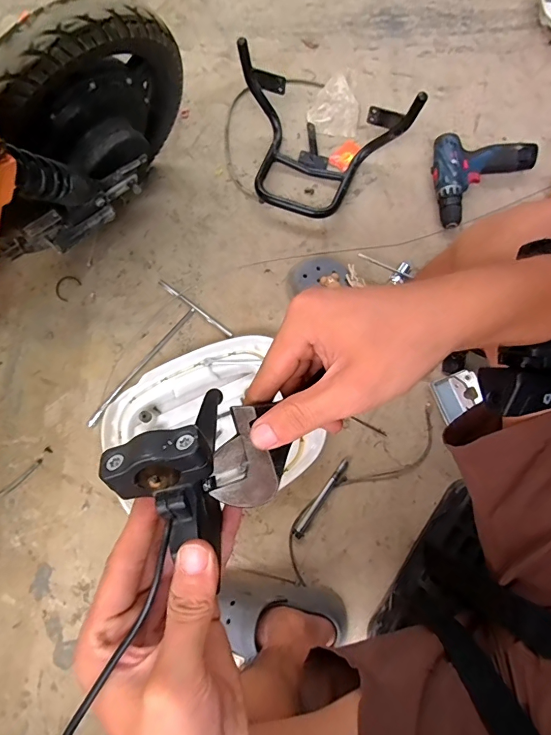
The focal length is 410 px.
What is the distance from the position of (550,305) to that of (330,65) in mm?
919

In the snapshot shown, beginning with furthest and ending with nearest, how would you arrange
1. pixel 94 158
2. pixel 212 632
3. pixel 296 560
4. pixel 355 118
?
pixel 355 118 → pixel 296 560 → pixel 94 158 → pixel 212 632

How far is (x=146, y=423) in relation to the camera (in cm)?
70.3

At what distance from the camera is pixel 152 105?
2.314 ft

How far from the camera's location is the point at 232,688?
0.22m

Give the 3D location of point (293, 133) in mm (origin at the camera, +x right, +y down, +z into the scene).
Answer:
(38, -490, 850)

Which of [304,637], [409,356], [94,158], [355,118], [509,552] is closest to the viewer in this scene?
[409,356]

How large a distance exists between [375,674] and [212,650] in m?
0.23

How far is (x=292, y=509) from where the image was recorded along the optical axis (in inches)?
26.76

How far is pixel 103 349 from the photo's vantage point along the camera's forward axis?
29.91 inches

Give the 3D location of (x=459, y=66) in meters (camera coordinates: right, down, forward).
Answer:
(0.405, -0.663, 0.893)

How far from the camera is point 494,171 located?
81.3 cm

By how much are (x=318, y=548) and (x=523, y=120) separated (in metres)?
0.95

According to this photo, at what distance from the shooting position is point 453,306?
20.3cm

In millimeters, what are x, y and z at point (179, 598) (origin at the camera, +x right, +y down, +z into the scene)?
(-45, 109, 191)

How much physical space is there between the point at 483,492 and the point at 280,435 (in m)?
0.29

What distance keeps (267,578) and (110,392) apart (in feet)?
1.38

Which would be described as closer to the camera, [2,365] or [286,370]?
[286,370]

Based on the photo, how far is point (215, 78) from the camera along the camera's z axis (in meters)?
0.89

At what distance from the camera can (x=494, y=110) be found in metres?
0.86

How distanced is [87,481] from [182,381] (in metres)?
0.24

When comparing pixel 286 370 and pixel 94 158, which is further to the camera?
pixel 94 158
